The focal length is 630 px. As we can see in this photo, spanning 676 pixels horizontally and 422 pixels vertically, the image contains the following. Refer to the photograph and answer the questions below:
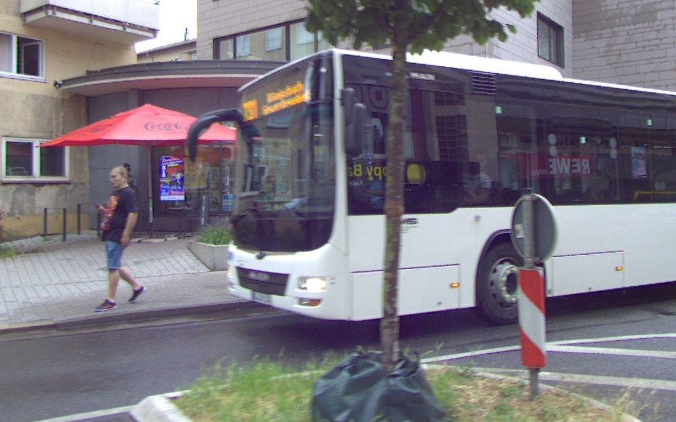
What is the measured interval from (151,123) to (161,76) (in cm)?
356

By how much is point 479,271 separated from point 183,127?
8201 millimetres

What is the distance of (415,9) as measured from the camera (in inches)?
154

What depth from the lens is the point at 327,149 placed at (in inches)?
356

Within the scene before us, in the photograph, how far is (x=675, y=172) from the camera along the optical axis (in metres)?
10.3

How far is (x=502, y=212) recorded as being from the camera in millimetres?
7435

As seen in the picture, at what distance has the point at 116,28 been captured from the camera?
1767 centimetres

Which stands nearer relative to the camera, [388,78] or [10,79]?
[388,78]

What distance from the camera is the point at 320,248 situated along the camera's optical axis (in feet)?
21.6

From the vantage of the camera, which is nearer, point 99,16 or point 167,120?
point 167,120

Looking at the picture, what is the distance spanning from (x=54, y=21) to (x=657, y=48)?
24.2 meters

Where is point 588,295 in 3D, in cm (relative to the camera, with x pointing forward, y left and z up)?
(949, -367, -117)

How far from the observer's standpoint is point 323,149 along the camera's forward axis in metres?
8.98

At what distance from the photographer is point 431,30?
153 inches

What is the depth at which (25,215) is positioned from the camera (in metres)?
16.9

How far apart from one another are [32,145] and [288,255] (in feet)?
42.2

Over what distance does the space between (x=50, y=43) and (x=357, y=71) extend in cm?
1411

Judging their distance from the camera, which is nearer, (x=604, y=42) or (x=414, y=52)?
(x=414, y=52)

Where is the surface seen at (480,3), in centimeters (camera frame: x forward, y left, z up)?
(391, -89, 126)

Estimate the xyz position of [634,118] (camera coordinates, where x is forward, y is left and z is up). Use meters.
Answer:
(12.45, -5.80, 1.75)

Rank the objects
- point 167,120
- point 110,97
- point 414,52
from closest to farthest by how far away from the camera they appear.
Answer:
point 414,52, point 167,120, point 110,97

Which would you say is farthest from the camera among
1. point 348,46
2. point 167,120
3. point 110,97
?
point 110,97

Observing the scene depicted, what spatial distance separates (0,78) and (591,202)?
15.0 metres
